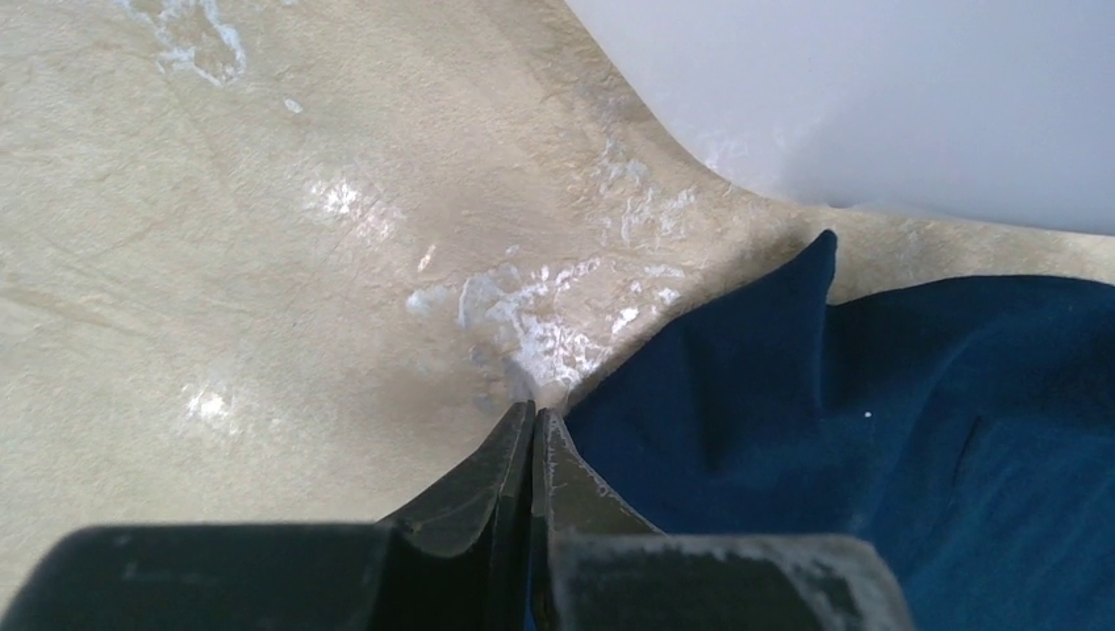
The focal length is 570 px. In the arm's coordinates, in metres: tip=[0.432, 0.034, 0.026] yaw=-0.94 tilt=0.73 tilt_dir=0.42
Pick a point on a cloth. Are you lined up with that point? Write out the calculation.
Cloth: pixel (892, 417)
Spot straight below the gripper: (530, 398)
Offset right in the image ≈ 0.096 m
Offset up in the image ≈ -0.002 m
Image right, in the arm's axes = (cos(yaw), sin(yaw)) = (cos(-0.94), sin(-0.94)) = (0.590, -0.808)
Image up, in the arm's axes = (-sin(yaw), cos(yaw)) = (0.808, 0.590)
Move = offset right × image right + offset up × image up = 0.096 × (0.590, -0.808) + (-0.002) × (0.808, 0.590) = (0.055, -0.079) m
New position = tip + move = (0.432, 0.034) + (0.055, -0.079) = (0.487, -0.045) m
Distance to move = √(0.055² + (-0.079)²) = 0.096 m
Lined up (within 0.02 m)? 0.096 ≥ 0.02, so no
